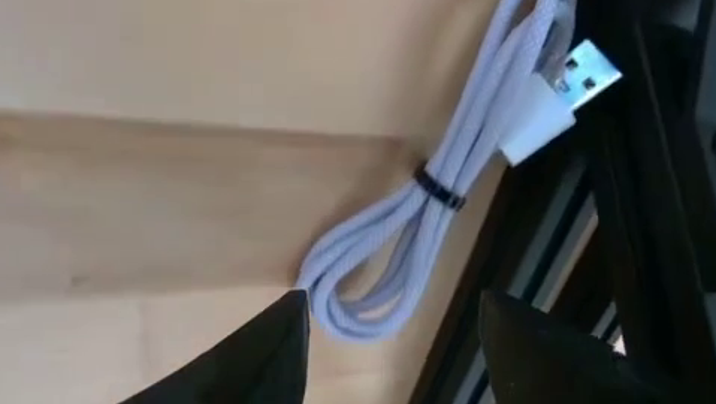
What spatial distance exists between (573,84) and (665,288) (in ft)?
0.15

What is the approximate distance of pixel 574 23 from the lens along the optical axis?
0.11 metres

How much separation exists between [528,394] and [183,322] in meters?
0.09

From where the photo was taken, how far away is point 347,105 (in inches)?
4.46

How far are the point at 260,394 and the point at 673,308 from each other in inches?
3.28

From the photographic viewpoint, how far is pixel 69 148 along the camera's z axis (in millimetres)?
95

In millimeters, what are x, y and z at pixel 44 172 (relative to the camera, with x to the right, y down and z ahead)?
(-62, -6, 96)

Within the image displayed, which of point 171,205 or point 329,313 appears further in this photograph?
point 329,313

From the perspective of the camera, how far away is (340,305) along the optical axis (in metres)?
0.13

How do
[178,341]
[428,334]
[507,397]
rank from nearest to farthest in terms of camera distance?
[507,397], [178,341], [428,334]

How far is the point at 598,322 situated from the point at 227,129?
0.14 m

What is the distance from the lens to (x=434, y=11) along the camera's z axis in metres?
0.11

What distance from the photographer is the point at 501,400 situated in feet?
0.30

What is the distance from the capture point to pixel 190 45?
0.309ft

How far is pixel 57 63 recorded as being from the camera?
87mm

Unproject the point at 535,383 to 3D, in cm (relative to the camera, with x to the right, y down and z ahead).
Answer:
(3.0, 3.0, 7.9)

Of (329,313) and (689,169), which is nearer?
(689,169)
